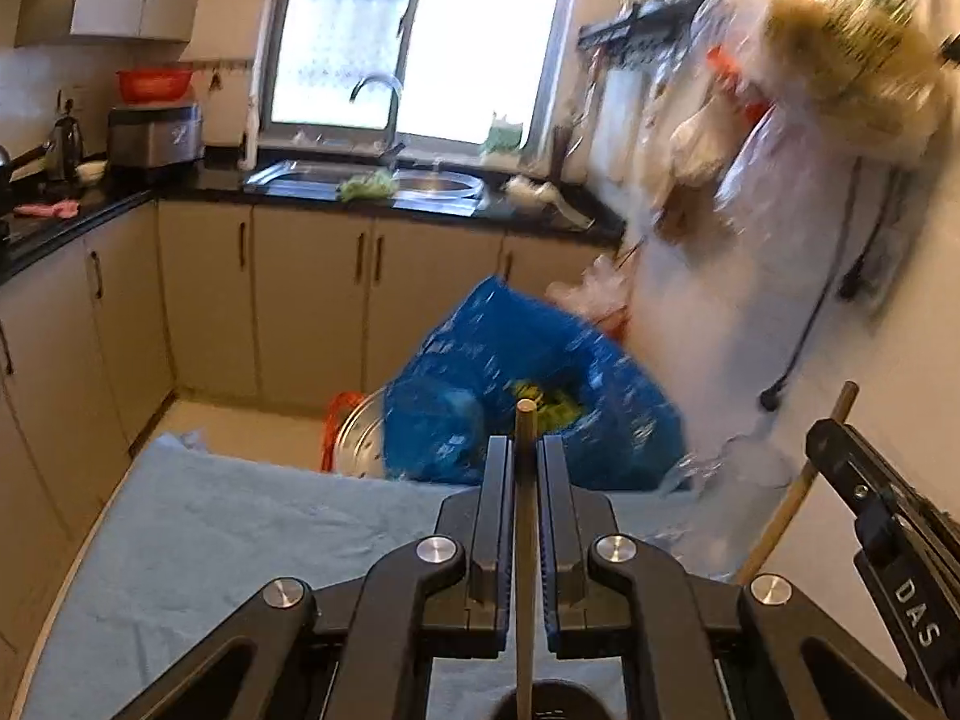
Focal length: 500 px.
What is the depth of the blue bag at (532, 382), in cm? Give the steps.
True size ≈ 40.9 cm
Edges: (396, 377), (658, 388)
Size in the image = sqrt((658 - 396)^2 + (388 - 377)^2) = 262 px
Distance = focal length * true size / size in the image = 500 * 40.9 / 262 = 78.1 cm
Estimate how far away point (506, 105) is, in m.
1.797
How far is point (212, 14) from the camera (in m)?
1.350
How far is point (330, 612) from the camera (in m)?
0.065
